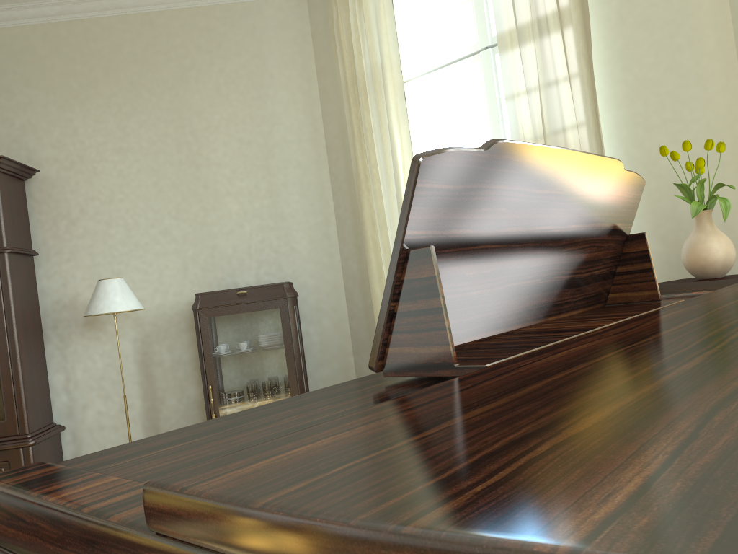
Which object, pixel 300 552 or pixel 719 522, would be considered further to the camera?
pixel 300 552

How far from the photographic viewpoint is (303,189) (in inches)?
186

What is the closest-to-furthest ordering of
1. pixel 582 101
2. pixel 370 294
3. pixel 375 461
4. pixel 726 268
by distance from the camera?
pixel 375 461 → pixel 726 268 → pixel 582 101 → pixel 370 294

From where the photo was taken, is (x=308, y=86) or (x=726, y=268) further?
(x=308, y=86)

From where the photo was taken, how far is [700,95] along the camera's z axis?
119 inches

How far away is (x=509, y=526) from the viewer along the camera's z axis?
211mm

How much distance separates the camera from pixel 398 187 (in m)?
3.97

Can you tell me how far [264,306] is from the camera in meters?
4.14

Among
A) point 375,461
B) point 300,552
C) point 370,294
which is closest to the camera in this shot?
point 300,552

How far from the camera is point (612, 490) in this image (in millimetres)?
231

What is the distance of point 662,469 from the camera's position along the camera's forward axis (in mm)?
245

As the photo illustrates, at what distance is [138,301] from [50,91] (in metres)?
1.75

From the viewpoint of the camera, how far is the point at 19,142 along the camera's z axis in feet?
15.2

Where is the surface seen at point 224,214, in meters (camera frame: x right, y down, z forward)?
(-1.06, -0.46, 4.68)

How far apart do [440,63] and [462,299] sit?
3.81m

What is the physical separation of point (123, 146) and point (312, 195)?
142cm

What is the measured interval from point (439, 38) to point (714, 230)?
239 centimetres

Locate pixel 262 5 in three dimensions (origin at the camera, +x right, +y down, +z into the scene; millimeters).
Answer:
(-788, -2011, 4738)

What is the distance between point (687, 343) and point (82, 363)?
4.72m

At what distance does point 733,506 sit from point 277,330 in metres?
4.01

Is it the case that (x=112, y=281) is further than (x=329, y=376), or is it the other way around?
(x=329, y=376)

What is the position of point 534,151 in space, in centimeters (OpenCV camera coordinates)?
(23, -17, 88)

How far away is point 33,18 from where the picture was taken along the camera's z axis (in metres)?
4.63
